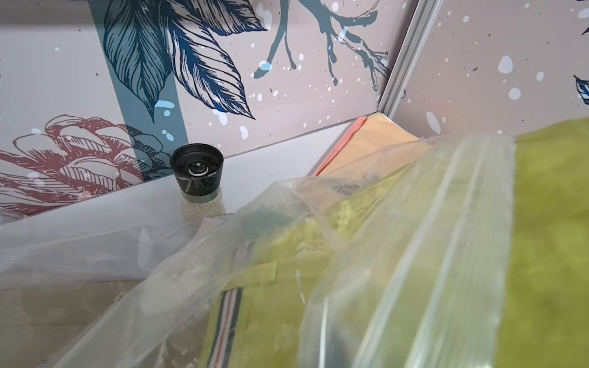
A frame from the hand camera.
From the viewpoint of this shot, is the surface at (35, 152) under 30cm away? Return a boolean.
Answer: false
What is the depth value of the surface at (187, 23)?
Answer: 43.4cm.
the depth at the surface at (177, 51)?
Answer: Estimated at 44.7cm.
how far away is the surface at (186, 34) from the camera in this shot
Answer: That's 44.1cm.
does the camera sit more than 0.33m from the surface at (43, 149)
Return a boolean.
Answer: true
